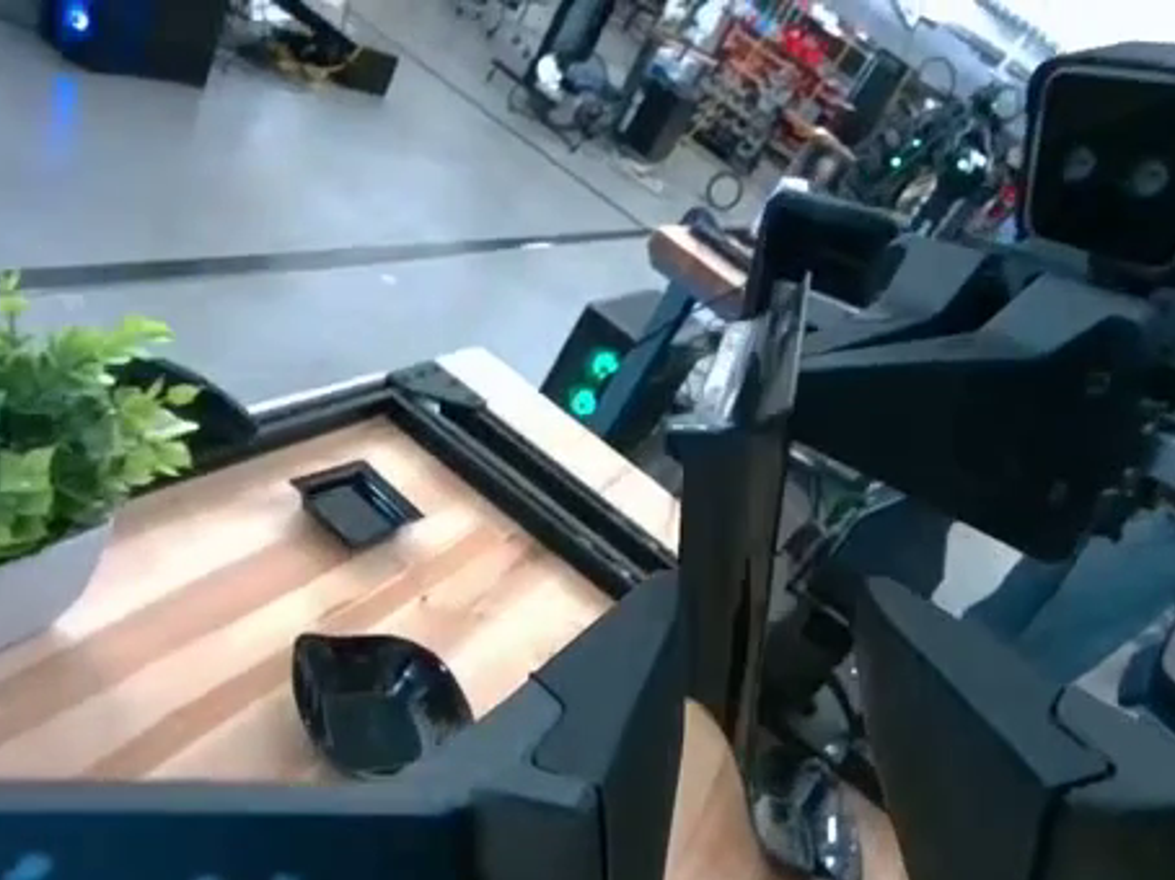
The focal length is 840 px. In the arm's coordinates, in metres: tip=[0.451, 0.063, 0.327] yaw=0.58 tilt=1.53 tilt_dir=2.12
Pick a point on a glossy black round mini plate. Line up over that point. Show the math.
Glossy black round mini plate: pixel (384, 710)
Going straight down, the gripper lands: below the image
Offset right in the image ≈ -0.034 m
Offset up in the image ≈ 0.251 m
Image right, in the arm's axes = (cos(yaw), sin(yaw)) = (cos(0.58), sin(0.58)) = (0.836, 0.548)
Image up, in the arm's axes = (-sin(yaw), cos(yaw)) = (-0.548, 0.836)
Move = offset right * image right + offset up * image up = -0.034 * (0.836, 0.548) + 0.251 * (-0.548, 0.836) = (-0.166, 0.191) m
Target = tip + move = (0.451, 0.063) + (-0.166, 0.191) = (0.285, 0.254) m
Length of the move = sqrt((-0.166)^2 + 0.191^2) = 0.253 m
Already lined up (within 0.02 m)? 0.253 >= 0.02, so no
